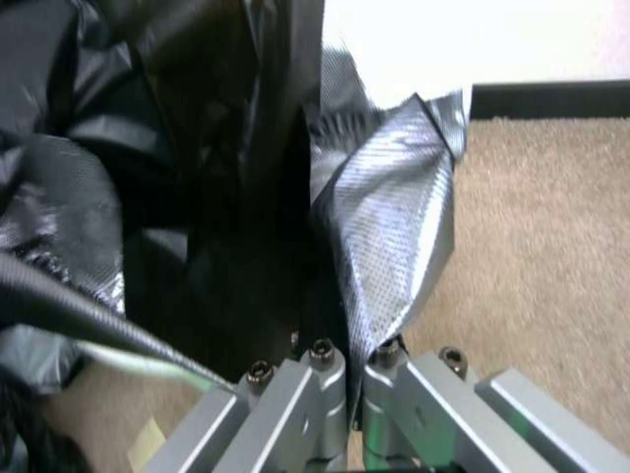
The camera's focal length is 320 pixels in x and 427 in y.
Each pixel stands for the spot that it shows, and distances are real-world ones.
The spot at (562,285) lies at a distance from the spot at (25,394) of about 67 cm.
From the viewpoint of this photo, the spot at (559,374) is 37 cm away.
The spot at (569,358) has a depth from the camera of 37 cm.
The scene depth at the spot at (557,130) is 51 cm.
